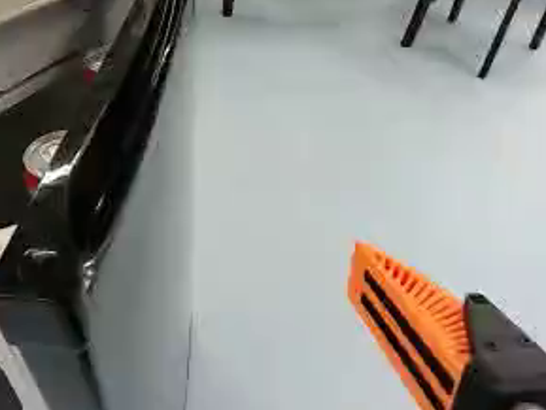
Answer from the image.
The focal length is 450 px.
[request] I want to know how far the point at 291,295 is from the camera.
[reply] 110 cm
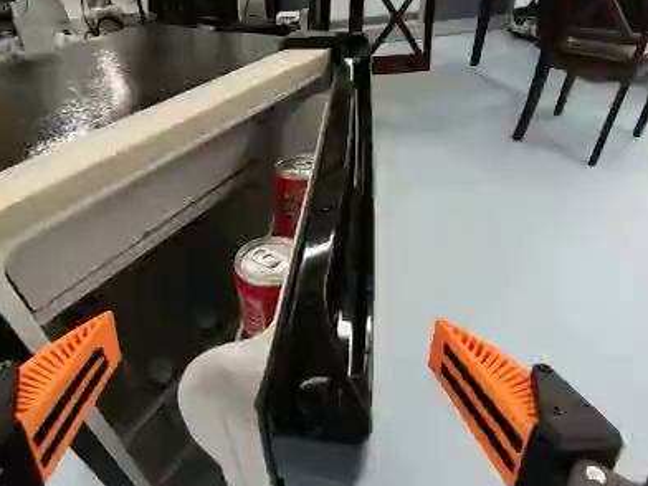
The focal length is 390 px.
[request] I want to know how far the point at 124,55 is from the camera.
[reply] 47 cm
